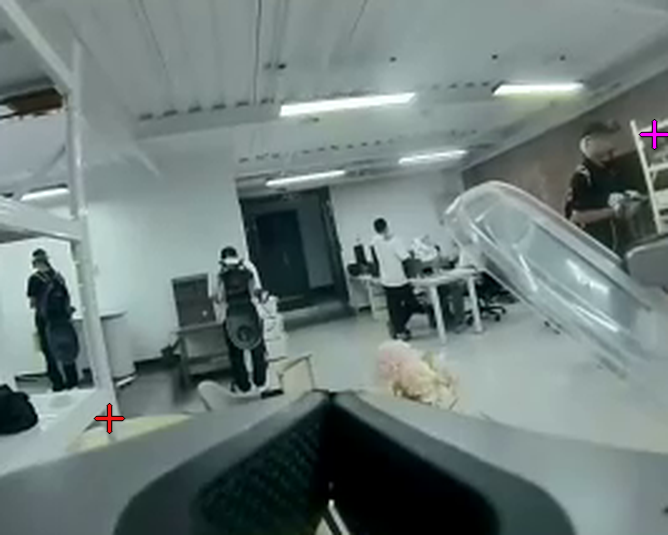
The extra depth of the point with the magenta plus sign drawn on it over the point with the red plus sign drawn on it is 262 cm.
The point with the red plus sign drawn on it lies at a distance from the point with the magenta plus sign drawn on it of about 535 cm.
